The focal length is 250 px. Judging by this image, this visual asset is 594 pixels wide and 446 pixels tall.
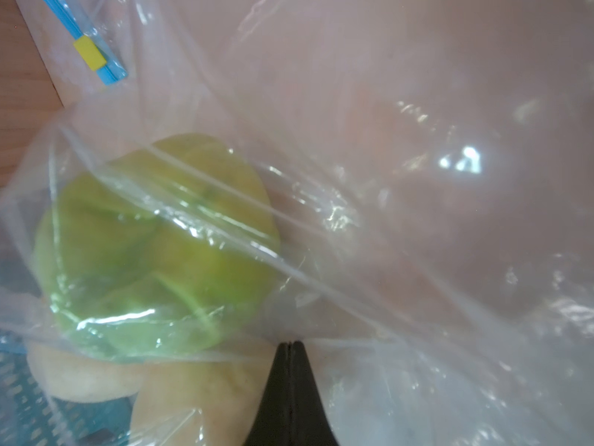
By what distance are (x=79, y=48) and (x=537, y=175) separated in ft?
0.652

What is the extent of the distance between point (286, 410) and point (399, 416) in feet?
0.210

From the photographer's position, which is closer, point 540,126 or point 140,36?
point 540,126

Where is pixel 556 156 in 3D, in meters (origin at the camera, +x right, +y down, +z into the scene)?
(0.063, -0.015, 0.063)

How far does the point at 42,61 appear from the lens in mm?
176

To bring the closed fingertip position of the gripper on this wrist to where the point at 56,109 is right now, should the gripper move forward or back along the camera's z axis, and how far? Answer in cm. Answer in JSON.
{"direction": "forward", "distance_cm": 8.0}

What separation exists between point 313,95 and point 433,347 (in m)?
0.093

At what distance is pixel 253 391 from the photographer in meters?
0.093

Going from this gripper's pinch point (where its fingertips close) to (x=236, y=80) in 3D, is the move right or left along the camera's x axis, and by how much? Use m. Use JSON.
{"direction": "left", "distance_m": 0.021}

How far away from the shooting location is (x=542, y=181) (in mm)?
65

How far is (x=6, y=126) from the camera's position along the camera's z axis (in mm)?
153

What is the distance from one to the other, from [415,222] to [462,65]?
0.042m

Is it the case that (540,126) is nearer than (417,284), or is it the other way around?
(540,126)

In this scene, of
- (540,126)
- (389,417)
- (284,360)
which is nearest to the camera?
(540,126)

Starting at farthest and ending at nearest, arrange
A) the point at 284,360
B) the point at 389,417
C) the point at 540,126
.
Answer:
1. the point at 389,417
2. the point at 284,360
3. the point at 540,126

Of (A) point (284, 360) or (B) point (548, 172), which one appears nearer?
(B) point (548, 172)

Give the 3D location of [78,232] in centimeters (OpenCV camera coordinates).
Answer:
(-5.9, 0.2, 6.5)

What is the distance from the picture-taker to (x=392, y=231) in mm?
88

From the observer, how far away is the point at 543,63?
2.33 inches

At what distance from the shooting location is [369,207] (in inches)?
3.49

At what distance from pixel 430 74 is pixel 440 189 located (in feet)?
0.099

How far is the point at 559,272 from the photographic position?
0.069 m

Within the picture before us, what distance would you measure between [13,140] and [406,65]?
23.3 cm

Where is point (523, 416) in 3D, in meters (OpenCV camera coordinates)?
(0.072, 0.058, 0.085)

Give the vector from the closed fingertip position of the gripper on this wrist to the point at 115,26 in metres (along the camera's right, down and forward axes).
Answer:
(-0.094, -0.146, 0.030)

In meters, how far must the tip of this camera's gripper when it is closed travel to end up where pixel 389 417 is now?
0.050

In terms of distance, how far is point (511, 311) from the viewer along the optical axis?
7.8cm
